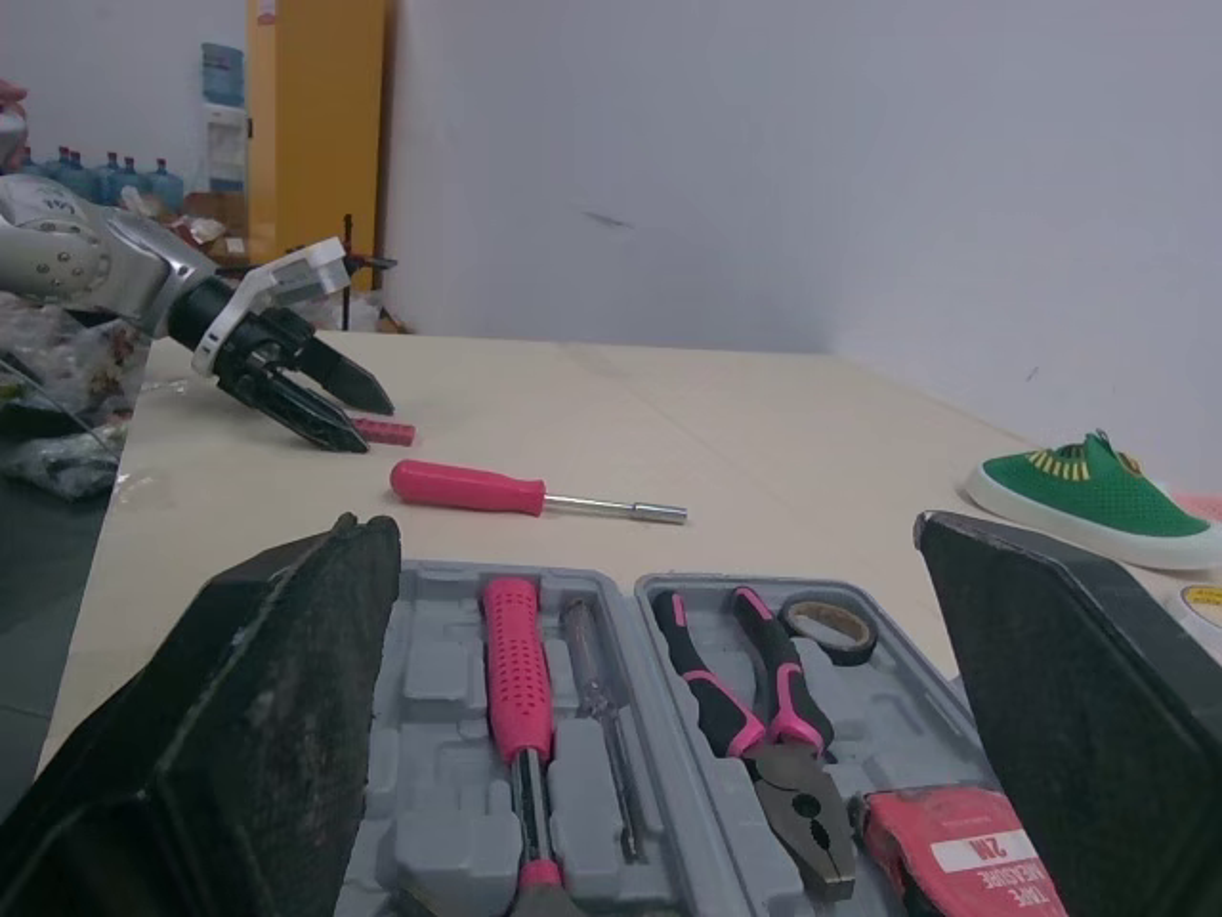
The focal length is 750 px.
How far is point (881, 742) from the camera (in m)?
0.284
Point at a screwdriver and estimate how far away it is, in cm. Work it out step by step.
Location: (422, 482)
Edge pixels: (390, 480), (684, 508)
Span in the image = √((684 - 390)² + (508 - 480)²) = 295 px
Actual span ≈ 17.4 cm
Distance = focal length · actual span / span in the image = 750 · 17.4 / 295 = 44.2 cm
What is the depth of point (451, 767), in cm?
24.0
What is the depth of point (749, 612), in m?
0.338
